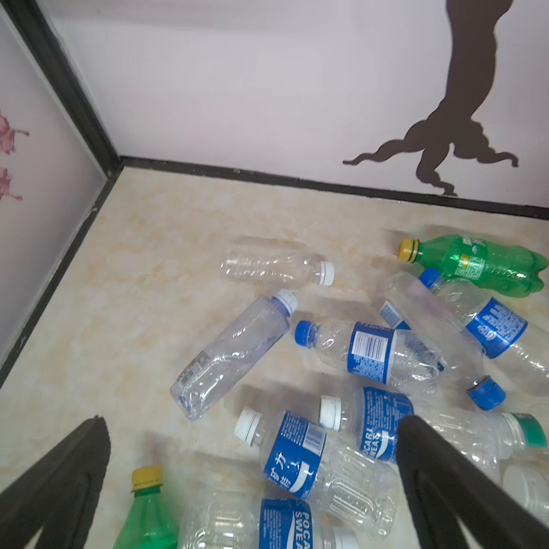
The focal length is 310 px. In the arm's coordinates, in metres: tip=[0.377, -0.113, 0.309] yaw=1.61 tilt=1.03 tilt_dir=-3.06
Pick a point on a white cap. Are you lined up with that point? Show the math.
White cap: pixel (248, 422)
Spot straight below the gripper: (265, 459)
Error right in the picture ≈ -0.018 m
Error up in the picture ≈ 0.033 m
Picture right, in the arm's axes = (cos(yaw), sin(yaw)) = (cos(1.61), sin(1.61)) = (-0.039, 0.999)
Picture up, in the arm's axes = (-sin(yaw), cos(yaw)) = (-0.999, -0.039)
Move = error right * picture right + error up * picture up = -0.018 * (-0.039, 0.999) + 0.033 * (-0.999, -0.039) = (-0.032, -0.019) m
Goal = tip + move = (0.377, -0.113) + (-0.032, -0.019) = (0.345, -0.132) m
Length of the move = sqrt((-0.032)^2 + (-0.019)^2) = 0.037 m
Lined up (within 0.02 m)? 0.037 >= 0.02, so no
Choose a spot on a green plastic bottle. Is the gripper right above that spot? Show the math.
Green plastic bottle: pixel (150, 530)
Spot straight below the gripper: (265, 459)
Error right in the picture ≈ -0.112 m
Error up in the picture ≈ -0.052 m
Picture right, in the arm's axes = (cos(yaw), sin(yaw)) = (cos(1.61), sin(1.61)) = (-0.039, 0.999)
Picture up, in the arm's axes = (-sin(yaw), cos(yaw)) = (-0.999, -0.039)
Move = error right * picture right + error up * picture up = -0.112 * (-0.039, 0.999) + (-0.052) * (-0.999, -0.039) = (0.056, -0.110) m
Goal = tip + move = (0.377, -0.113) + (0.056, -0.110) = (0.433, -0.223) m
Length of the move = sqrt(0.056^2 + (-0.110)^2) = 0.123 m
Lined up (within 0.02 m)? 0.123 >= 0.02, so no
